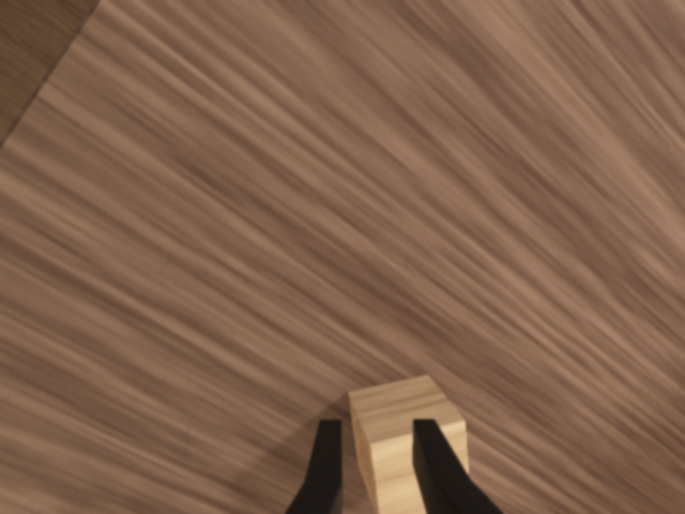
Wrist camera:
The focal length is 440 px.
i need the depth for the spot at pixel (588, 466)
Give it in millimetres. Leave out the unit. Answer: 205
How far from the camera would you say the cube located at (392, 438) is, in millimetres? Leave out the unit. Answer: 141
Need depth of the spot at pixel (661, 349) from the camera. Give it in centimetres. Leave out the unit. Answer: 19.9
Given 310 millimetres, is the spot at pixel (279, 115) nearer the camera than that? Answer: yep
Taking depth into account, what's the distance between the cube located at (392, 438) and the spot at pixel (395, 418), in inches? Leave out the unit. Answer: 0.4
